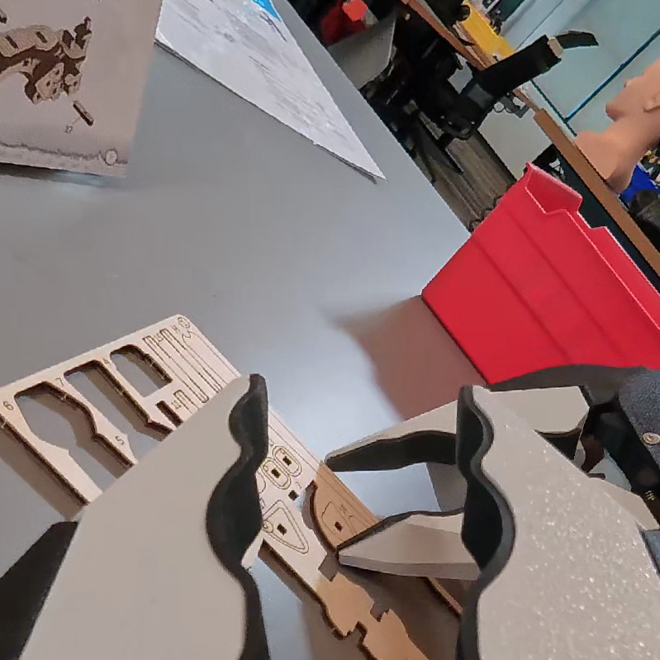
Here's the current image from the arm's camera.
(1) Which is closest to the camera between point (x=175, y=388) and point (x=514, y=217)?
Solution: point (x=175, y=388)
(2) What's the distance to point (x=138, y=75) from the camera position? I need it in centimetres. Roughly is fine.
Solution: 26 cm
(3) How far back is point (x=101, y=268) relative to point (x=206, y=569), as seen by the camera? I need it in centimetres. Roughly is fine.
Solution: 16 cm
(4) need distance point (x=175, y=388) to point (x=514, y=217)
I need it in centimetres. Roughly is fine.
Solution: 26 cm
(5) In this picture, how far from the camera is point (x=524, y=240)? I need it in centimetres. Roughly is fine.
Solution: 41 cm
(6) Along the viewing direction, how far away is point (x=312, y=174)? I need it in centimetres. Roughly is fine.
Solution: 46 cm
